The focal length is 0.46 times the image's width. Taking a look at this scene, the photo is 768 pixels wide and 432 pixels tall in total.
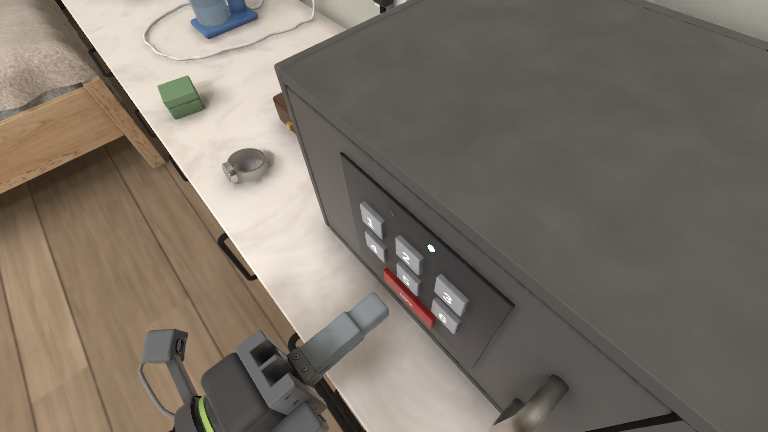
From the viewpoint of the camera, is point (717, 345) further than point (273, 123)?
No

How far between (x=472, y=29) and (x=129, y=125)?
159.4cm

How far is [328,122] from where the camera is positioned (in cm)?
27.9

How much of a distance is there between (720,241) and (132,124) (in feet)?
5.842

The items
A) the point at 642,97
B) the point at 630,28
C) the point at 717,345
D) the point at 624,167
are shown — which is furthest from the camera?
the point at 630,28

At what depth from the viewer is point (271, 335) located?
1.179 metres

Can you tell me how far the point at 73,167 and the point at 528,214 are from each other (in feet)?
6.941

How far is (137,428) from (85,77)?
3.849 ft

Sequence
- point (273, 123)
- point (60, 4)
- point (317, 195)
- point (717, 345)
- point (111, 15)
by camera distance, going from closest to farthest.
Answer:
point (717, 345), point (317, 195), point (273, 123), point (111, 15), point (60, 4)

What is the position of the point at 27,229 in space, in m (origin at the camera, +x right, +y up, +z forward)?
(-1.451, -0.055, 1.477)

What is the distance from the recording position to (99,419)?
1.063 meters

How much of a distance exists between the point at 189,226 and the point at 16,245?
26.84 inches

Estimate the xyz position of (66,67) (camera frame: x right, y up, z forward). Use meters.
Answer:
(-1.078, 0.504, 1.233)

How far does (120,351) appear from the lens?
117.4 centimetres

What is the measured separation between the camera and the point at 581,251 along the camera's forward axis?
0.619 ft

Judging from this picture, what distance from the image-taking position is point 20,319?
1254 mm

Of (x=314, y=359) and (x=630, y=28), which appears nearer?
(x=314, y=359)

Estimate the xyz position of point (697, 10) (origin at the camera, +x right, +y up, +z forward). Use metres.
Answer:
(0.284, 0.186, 0.329)

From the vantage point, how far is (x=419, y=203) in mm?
234

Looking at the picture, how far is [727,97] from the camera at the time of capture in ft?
0.822

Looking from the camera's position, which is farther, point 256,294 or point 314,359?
point 256,294

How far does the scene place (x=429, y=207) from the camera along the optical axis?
0.749 ft

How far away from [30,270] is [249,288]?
86.2 cm
